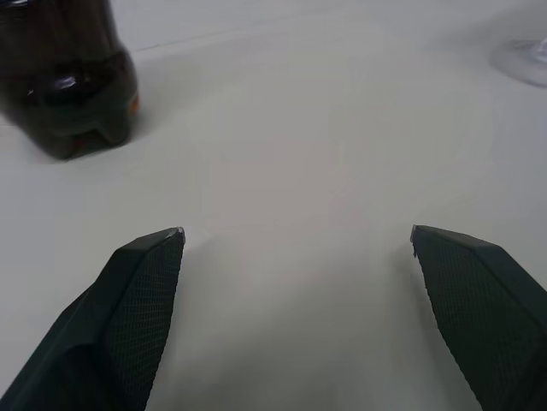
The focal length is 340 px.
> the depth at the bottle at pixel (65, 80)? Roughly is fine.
0.14m
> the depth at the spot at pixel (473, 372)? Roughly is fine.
0.07m
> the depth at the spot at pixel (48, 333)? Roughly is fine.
0.06m
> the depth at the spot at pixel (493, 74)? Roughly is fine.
0.22m
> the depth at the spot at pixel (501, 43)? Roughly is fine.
0.25m
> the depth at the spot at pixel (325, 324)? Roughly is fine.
0.10m
